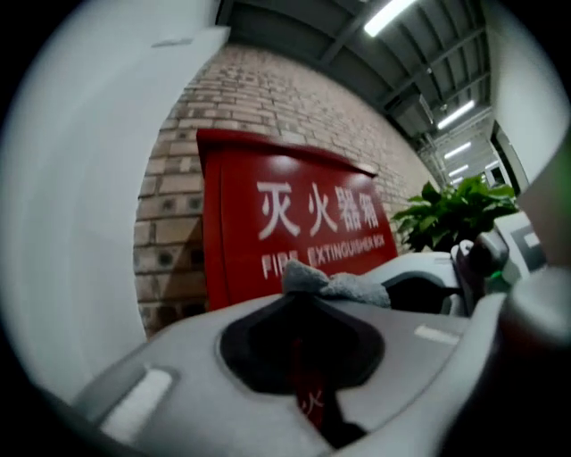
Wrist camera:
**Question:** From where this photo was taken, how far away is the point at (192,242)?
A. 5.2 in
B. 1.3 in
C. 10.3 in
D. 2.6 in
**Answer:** C.

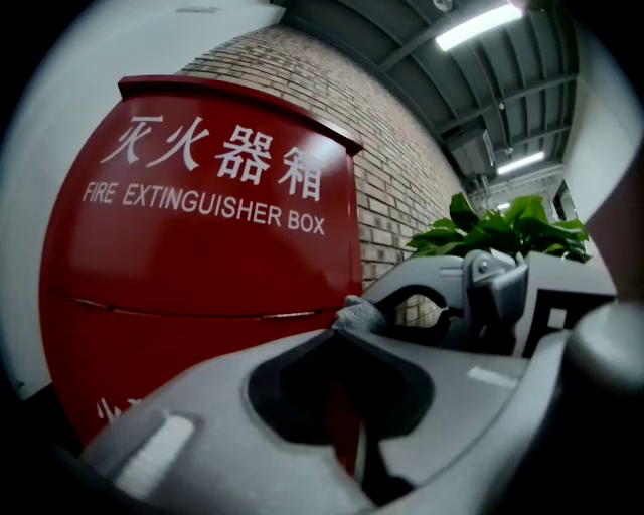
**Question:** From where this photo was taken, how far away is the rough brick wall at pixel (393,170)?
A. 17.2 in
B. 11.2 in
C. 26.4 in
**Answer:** C.

